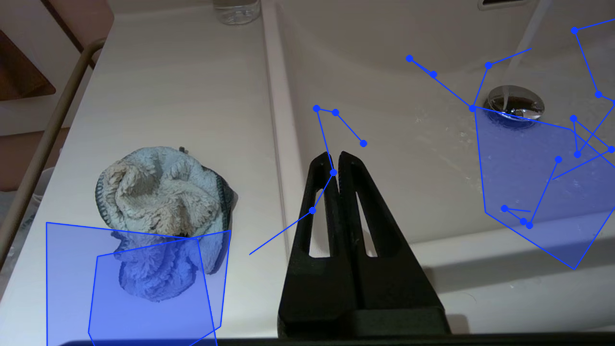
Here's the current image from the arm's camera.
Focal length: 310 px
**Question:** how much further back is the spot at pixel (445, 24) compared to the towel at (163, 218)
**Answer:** 18.9cm

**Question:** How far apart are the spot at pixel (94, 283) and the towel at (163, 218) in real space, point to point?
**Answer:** 9.0cm

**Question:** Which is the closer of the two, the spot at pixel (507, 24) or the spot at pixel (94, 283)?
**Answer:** The spot at pixel (94, 283)

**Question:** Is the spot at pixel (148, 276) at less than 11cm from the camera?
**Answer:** No

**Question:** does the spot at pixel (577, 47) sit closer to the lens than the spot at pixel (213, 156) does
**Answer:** No

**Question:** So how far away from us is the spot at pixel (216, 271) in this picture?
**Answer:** 24.0cm

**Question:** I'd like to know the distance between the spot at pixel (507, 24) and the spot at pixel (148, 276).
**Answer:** 49.4cm

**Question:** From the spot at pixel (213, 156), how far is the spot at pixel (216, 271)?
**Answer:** 12.2cm

